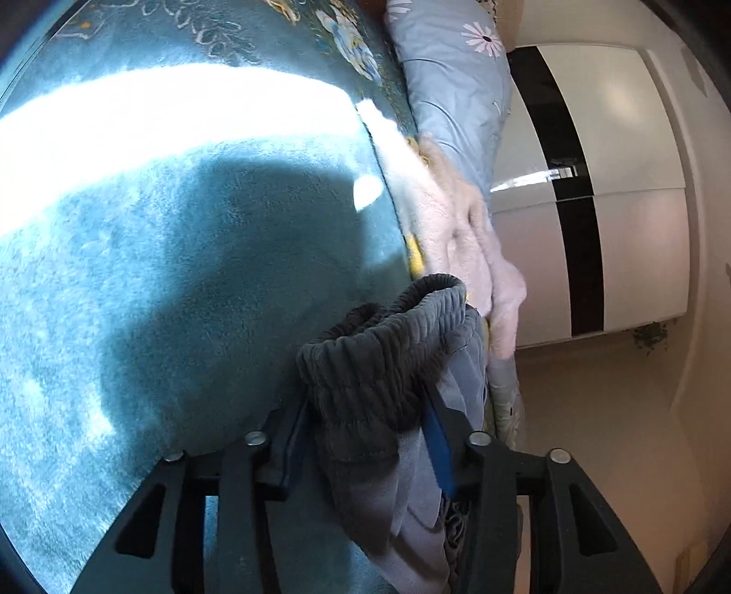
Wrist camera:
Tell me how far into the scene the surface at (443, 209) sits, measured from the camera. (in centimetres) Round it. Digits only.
27

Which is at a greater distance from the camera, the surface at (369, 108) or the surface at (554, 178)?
surface at (554, 178)

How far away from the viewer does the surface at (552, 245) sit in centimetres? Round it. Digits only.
143

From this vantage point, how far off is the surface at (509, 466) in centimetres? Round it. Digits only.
6

